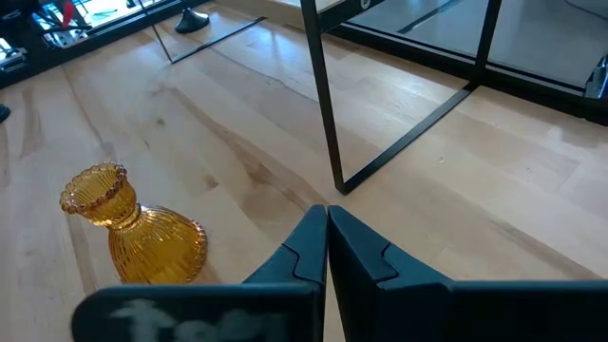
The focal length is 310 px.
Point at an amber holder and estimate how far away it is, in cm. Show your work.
Position in the image: (135, 236)
Edges: (67, 183), (194, 278)
Size in the image = √((194 - 67)² + (278 - 183)²) = 159 px
Real size ≈ 10.5 cm
Depth = focal length × real size / size in the image = 310 × 10.5 / 159 = 20.5 cm
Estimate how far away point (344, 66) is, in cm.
40.4
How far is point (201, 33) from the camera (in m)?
0.569
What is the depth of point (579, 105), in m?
0.268
